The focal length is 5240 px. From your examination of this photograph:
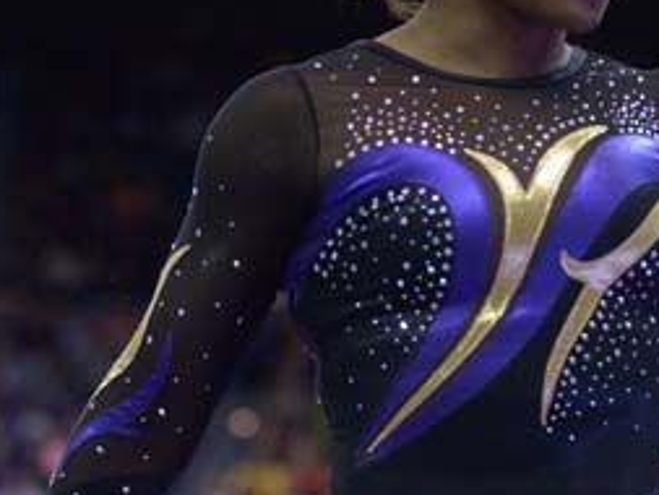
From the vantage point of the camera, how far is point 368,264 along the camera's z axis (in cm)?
708

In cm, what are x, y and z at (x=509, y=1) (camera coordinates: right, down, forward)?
(25, -35, 735)

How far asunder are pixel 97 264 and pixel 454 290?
133 ft

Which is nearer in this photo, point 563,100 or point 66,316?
point 563,100

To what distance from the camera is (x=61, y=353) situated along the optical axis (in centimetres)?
4357

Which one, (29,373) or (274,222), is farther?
(29,373)

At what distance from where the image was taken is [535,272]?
700 centimetres

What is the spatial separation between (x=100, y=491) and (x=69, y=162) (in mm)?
43151

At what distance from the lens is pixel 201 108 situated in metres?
51.7

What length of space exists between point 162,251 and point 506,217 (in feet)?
133

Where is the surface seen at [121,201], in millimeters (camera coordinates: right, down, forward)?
(-1954, -428, 49136)

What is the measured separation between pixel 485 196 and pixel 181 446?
60 centimetres

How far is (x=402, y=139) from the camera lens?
7127 millimetres

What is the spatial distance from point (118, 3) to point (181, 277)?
44.5m

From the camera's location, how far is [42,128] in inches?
2009

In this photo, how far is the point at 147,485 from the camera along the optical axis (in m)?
7.25

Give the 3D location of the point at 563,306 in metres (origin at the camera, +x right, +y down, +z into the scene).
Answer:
(0.31, 0.08, 6.99)

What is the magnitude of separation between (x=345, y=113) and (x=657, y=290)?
1.62ft

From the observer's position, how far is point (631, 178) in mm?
7173

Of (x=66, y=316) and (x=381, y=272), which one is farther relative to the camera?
(x=66, y=316)

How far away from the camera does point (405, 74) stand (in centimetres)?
732
